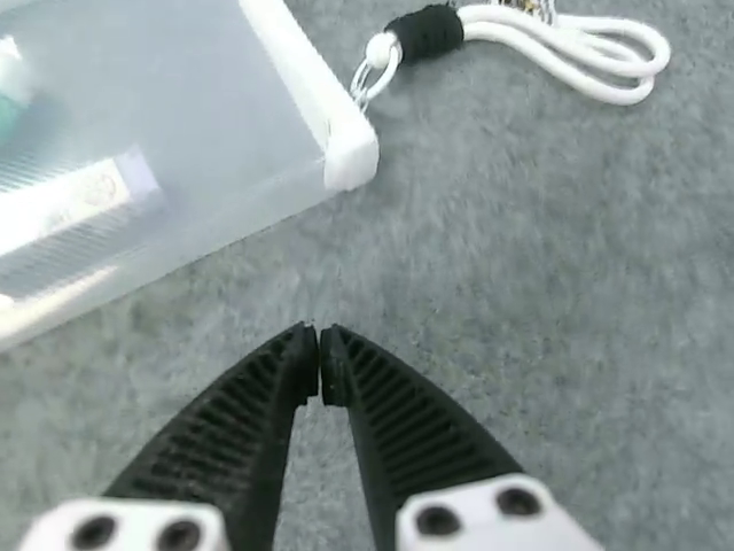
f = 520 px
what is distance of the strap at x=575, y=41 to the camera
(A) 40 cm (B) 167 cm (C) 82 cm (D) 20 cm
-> (D)
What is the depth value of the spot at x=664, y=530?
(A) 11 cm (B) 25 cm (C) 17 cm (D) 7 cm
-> (C)
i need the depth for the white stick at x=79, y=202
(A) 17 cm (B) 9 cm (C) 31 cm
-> (A)
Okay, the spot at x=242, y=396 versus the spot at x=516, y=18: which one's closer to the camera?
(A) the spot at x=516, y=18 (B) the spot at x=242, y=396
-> (B)
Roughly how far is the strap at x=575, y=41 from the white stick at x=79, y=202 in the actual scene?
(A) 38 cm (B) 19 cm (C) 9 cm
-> (B)
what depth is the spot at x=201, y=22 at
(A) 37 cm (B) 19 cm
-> (B)
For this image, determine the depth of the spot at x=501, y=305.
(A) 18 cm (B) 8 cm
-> (A)
